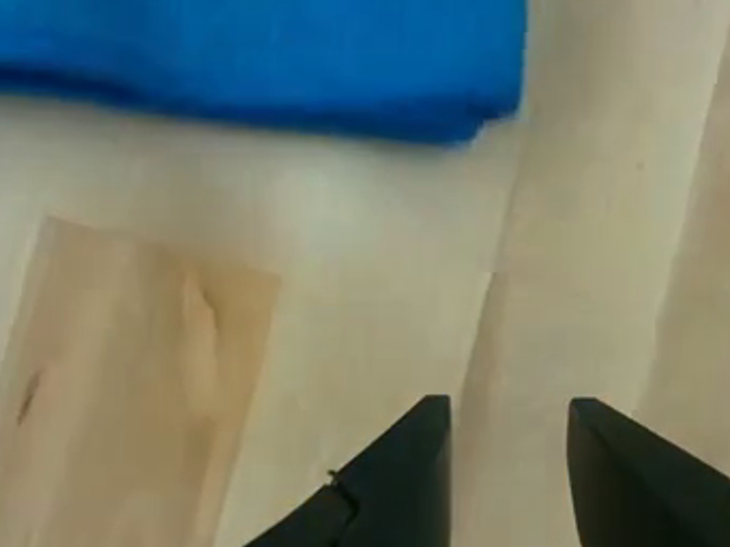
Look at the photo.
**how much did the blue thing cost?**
can't tell its price from a photo.

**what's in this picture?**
a folded piece of blue fabric lies on a light wooden surface, with two dark gripper fingers reaching in from the bottom.

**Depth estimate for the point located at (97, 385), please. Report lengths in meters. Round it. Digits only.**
0.13

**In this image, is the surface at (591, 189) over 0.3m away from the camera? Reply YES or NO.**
NO

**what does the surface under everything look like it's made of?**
wood, or something wood-look

